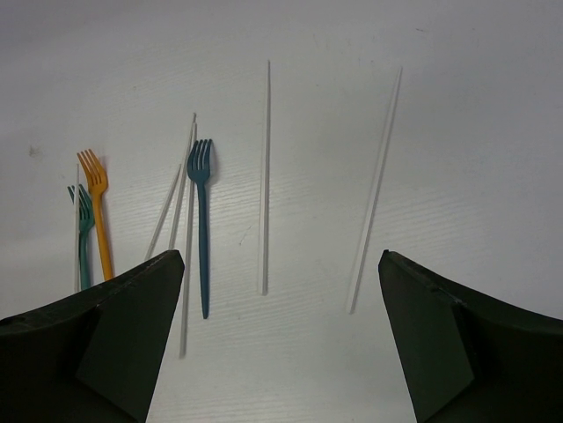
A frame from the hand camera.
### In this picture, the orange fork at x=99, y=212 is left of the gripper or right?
Left

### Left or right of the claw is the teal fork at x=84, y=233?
Left

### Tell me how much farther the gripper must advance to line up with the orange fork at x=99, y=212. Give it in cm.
15.3 centimeters

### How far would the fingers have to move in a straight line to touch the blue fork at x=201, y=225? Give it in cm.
20.5 centimeters

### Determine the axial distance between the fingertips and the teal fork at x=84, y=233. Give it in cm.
13.8 centimeters

